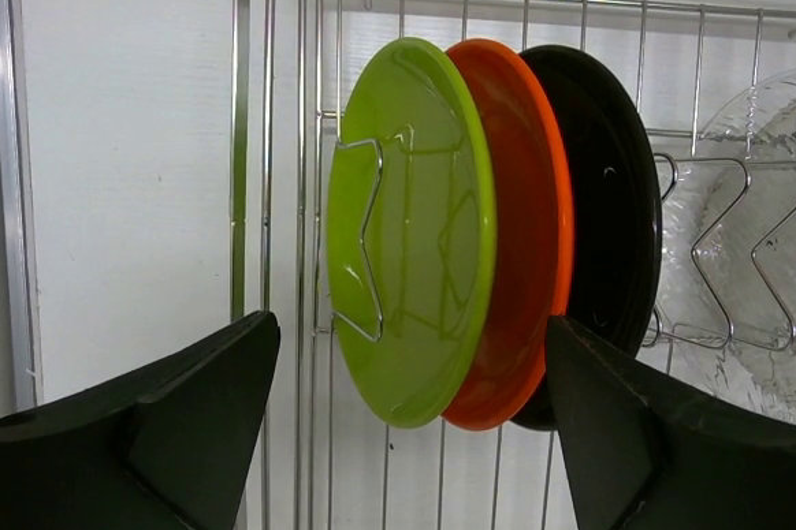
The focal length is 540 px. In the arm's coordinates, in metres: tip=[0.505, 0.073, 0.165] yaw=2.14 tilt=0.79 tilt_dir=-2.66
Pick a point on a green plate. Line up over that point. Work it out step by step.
Green plate: at (412, 235)
Where the gripper would land: (403, 300)
Error right in the image: about 0.004 m
Error up in the image: about 0.023 m
Image right, in the arm's axes = (cos(yaw), sin(yaw)) = (cos(2.14), sin(2.14)) = (-0.539, 0.842)
Image up, in the arm's axes = (-sin(yaw), cos(yaw)) = (-0.842, -0.539)
Move = error right * image right + error up * image up = 0.004 * (-0.539, 0.842) + 0.023 * (-0.842, -0.539) = (-0.022, -0.009) m
New position = tip + move = (0.505, 0.073) + (-0.022, -0.009) = (0.483, 0.064) m
Distance to move = sqrt((-0.022)^2 + (-0.009)^2) = 0.024 m
Lined up to begin with (within 0.02 m)? 0.024 >= 0.02, so no
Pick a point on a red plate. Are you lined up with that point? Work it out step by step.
Red plate: at (527, 206)
Where the gripper would land: (403, 300)
Error right in the image: about 0.039 m
Error up in the image: about 0.032 m
Image right, in the arm's axes = (cos(yaw), sin(yaw)) = (cos(2.14), sin(2.14)) = (-0.539, 0.842)
Image up, in the arm's axes = (-sin(yaw), cos(yaw)) = (-0.842, -0.539)
Move = error right * image right + error up * image up = 0.039 * (-0.539, 0.842) + 0.032 * (-0.842, -0.539) = (-0.048, 0.016) m
New position = tip + move = (0.505, 0.073) + (-0.048, 0.016) = (0.457, 0.089) m
Distance to move = sqrt((-0.048)^2 + 0.016^2) = 0.051 m
Lined up (within 0.02 m)? 0.051 >= 0.02, so no
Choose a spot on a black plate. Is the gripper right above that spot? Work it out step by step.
Black plate: at (616, 206)
Where the gripper would land: (403, 300)
Error right in the image: about 0.067 m
Error up in the image: about 0.033 m
Image right, in the arm's axes = (cos(yaw), sin(yaw)) = (cos(2.14), sin(2.14)) = (-0.539, 0.842)
Image up, in the arm's axes = (-sin(yaw), cos(yaw)) = (-0.842, -0.539)
Move = error right * image right + error up * image up = 0.067 * (-0.539, 0.842) + 0.033 * (-0.842, -0.539) = (-0.064, 0.039) m
New position = tip + move = (0.505, 0.073) + (-0.064, 0.039) = (0.441, 0.112) m
Distance to move = sqrt((-0.064)^2 + 0.039^2) = 0.075 m
Lined up (within 0.02 m)? 0.075 >= 0.02, so no
